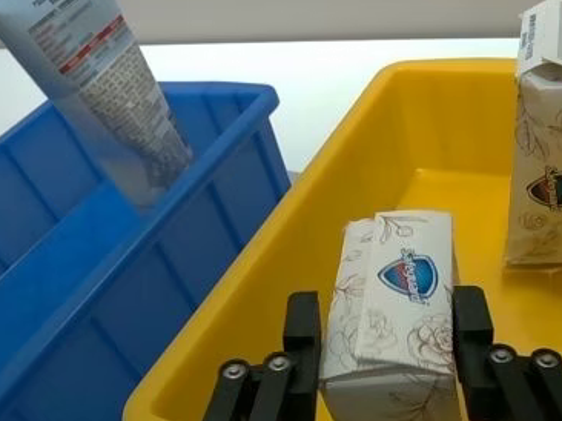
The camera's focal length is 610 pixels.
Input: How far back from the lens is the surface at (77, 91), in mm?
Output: 293 millimeters
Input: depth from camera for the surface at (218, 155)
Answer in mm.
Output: 304 millimeters
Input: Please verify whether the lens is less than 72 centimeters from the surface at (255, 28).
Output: yes
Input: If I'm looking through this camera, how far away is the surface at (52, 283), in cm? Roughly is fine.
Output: 39 centimeters
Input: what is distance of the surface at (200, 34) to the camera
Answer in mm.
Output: 591 millimeters
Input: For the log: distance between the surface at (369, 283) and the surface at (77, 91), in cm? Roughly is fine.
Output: 19 centimeters
